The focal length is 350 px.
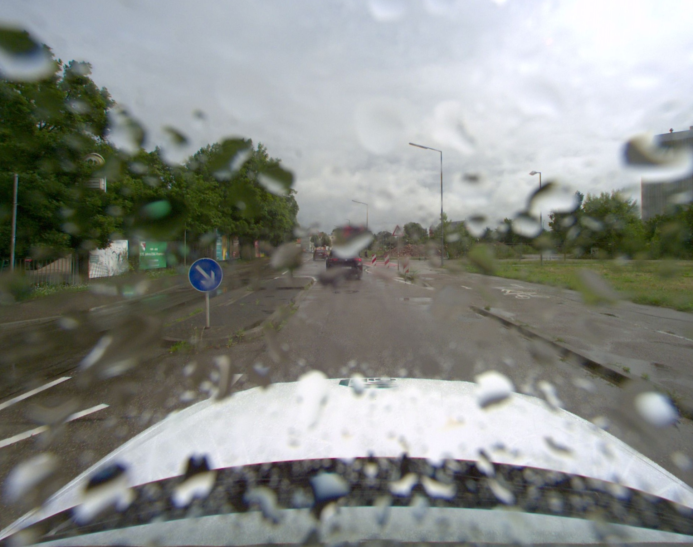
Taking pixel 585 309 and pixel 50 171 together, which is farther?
pixel 50 171

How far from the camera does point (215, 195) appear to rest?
94.8ft

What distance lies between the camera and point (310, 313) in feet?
27.2

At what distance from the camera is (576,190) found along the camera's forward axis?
3011 centimetres

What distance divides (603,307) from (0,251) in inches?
705

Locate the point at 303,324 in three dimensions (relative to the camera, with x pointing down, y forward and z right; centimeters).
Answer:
(100, 716, -85)

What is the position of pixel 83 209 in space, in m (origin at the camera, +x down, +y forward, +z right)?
(-2.45, 13.56, -9.95)

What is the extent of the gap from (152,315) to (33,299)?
7340mm

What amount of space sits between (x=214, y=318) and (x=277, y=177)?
116 ft

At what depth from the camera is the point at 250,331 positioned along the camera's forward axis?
633 centimetres

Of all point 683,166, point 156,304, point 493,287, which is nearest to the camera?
point 156,304

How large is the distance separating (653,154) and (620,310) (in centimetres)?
9067

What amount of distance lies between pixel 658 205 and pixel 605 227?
46.5 metres

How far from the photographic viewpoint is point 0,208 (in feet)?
42.9

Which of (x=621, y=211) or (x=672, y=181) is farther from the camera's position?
(x=672, y=181)

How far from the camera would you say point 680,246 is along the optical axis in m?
36.2

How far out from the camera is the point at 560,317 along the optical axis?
21.9 ft

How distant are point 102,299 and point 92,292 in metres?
1.55

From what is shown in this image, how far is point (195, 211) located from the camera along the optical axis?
22311 mm

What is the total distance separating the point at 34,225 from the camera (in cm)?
1236

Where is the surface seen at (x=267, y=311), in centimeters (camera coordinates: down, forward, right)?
(66, 650, -143)

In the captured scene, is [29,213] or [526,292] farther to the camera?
[29,213]

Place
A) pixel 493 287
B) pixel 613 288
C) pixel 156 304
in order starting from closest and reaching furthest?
pixel 156 304
pixel 613 288
pixel 493 287
